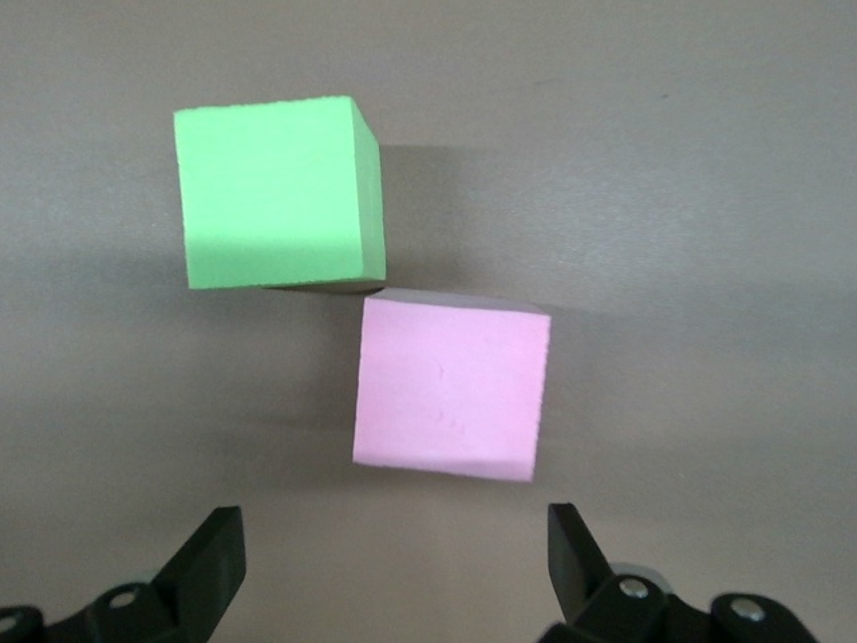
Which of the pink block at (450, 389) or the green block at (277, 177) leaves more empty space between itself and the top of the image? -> the pink block
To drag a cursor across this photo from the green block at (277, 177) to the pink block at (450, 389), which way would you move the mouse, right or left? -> right
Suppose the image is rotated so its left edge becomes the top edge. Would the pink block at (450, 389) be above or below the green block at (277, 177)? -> below
